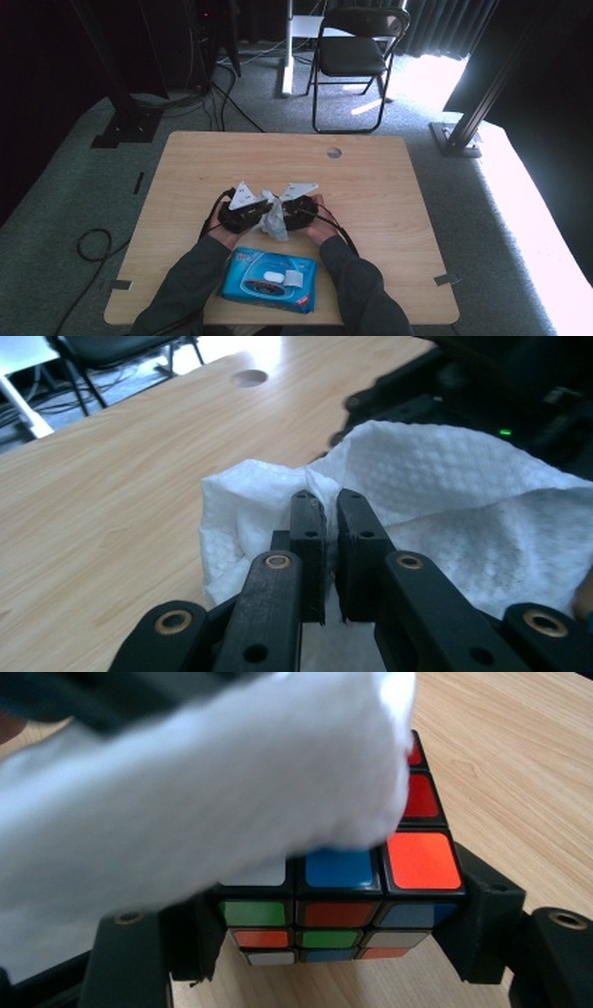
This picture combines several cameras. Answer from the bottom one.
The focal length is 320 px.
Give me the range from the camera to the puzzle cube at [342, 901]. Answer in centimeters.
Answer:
6.8
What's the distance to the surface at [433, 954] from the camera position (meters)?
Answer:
0.146
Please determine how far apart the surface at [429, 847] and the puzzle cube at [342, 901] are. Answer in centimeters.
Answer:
2.4
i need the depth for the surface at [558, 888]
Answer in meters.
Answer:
0.167
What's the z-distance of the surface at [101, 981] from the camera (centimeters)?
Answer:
4.9
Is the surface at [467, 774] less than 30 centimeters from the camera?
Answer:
Yes
